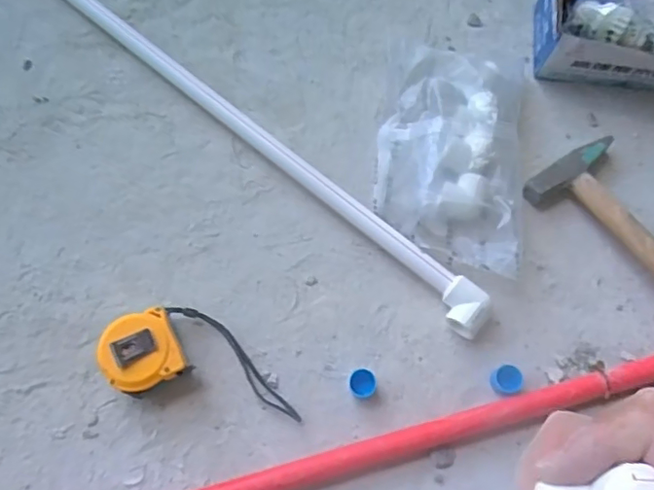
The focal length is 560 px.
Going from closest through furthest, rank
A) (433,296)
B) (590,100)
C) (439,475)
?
1. (439,475)
2. (433,296)
3. (590,100)

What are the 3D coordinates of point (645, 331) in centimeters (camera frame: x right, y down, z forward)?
(28.6, 7.7, 50.9)

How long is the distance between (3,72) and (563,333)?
2.022 ft

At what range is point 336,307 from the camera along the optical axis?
51.5cm

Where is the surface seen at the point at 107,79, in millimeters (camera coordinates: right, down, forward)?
(-232, -176, 595)

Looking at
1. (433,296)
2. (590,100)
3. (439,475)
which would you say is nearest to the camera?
(439,475)

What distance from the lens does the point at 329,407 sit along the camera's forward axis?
1.576 feet

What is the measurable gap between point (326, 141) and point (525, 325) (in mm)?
259

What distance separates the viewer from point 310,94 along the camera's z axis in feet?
1.934

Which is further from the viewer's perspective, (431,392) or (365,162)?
(365,162)

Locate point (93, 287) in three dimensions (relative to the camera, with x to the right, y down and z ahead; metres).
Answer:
(-0.212, 0.039, 0.512)

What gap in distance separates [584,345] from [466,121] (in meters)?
0.228

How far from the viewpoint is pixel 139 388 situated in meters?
0.451

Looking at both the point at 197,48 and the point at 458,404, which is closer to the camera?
the point at 458,404

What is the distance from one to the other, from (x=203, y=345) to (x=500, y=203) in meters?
0.290

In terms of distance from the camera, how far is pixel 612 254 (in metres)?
0.529

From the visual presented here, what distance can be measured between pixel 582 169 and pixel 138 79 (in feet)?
1.510

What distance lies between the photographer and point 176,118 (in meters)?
0.578

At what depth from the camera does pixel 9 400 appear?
47.4cm

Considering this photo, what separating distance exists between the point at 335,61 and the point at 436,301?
285 mm

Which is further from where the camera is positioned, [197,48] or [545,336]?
[197,48]

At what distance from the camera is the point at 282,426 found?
47.5 centimetres

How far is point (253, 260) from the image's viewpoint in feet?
1.710
